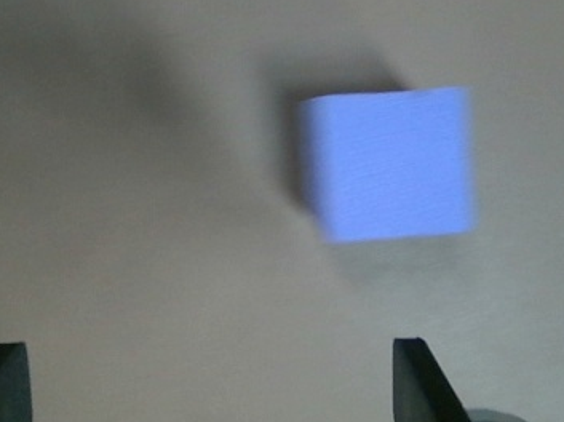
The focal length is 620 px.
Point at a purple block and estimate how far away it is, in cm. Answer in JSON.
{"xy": [385, 155], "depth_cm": 24.9}
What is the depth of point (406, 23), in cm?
30.9
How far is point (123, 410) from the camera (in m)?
0.30
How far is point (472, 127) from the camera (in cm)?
31.0
